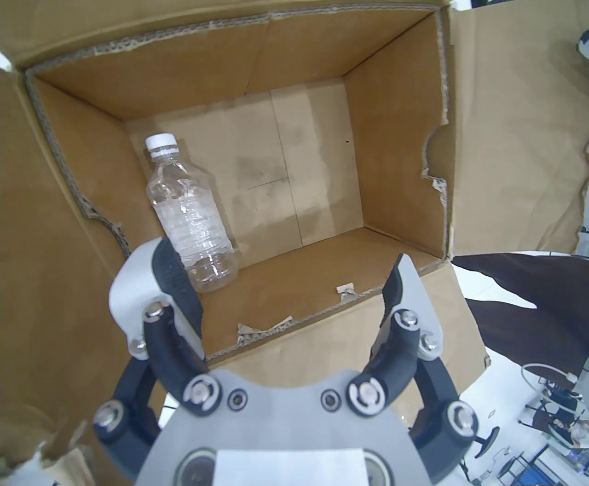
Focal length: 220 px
Is it point column 355, row 223 or point column 272, row 68 that's farther from the camera?
Answer: Point column 355, row 223.
how far away is point column 84, row 143 from point column 352, row 111
Answer: Around 309 millimetres.
Of point column 84, row 143 and point column 352, row 111, which is a longer way from the camera?
Answer: Point column 352, row 111.
